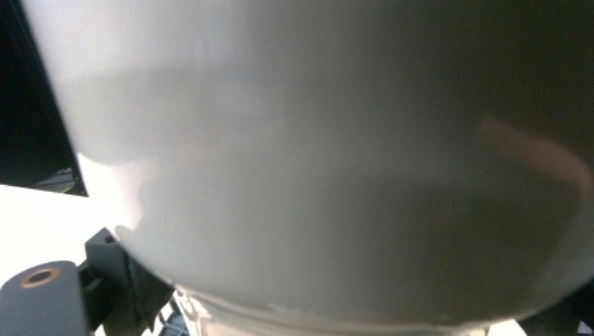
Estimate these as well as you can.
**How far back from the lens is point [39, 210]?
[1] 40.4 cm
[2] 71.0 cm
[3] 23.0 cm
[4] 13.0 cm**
[1]

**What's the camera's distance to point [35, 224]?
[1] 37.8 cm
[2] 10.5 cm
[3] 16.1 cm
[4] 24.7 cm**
[1]

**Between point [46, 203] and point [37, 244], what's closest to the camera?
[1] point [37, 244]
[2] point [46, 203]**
[1]

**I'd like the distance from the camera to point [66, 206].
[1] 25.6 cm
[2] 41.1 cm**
[2]

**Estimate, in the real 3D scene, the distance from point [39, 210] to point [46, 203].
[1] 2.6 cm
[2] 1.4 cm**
[2]

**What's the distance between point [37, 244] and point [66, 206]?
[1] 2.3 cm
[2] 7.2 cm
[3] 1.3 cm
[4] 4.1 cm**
[2]

